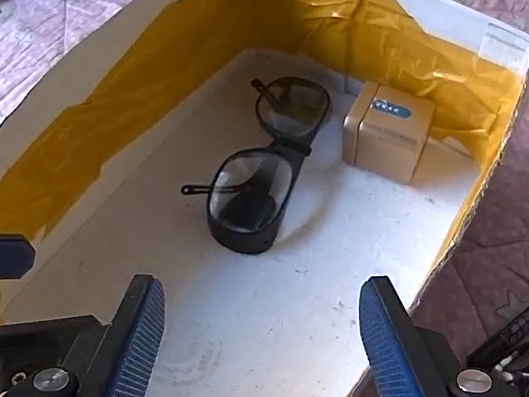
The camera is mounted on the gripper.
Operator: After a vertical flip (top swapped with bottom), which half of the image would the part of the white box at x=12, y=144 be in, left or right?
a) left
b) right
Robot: a
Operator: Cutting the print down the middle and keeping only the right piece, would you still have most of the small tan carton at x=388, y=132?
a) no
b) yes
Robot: b
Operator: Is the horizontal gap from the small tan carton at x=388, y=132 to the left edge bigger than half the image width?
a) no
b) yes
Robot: b
